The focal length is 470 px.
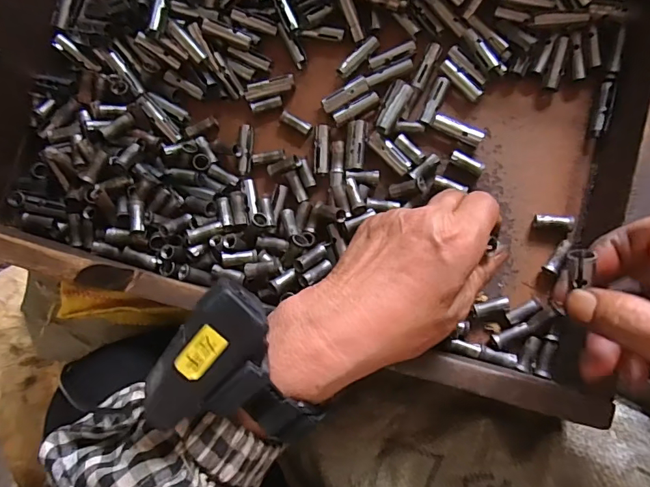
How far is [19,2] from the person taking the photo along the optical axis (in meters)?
0.326

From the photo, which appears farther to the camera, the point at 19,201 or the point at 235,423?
the point at 19,201

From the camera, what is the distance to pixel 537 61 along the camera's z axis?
0.338 metres

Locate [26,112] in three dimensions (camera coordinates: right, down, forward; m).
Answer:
(-0.230, -0.101, 0.357)

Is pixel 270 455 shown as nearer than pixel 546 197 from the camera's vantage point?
Yes

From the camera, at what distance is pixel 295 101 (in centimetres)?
36.4

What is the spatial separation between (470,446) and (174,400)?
0.213m

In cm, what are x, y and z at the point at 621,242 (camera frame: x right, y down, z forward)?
(14.5, -0.1, 22.8)

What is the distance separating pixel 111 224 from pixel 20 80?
131mm

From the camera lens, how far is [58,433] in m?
0.256

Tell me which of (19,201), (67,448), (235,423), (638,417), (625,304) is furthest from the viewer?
(19,201)

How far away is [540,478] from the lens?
0.311m

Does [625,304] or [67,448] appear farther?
[67,448]

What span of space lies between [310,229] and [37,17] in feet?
0.843

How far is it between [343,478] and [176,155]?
0.263 metres

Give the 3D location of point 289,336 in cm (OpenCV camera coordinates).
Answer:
(-1.9, 4.8, 24.3)

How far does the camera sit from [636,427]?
0.992 ft

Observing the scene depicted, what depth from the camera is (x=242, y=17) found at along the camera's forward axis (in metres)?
0.357

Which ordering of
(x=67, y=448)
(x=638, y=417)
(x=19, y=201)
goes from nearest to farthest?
(x=67, y=448) < (x=638, y=417) < (x=19, y=201)

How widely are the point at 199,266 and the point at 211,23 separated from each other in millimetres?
183

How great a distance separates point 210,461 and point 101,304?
0.196 meters

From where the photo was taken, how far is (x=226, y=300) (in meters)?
0.208

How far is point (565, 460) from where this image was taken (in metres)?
0.306
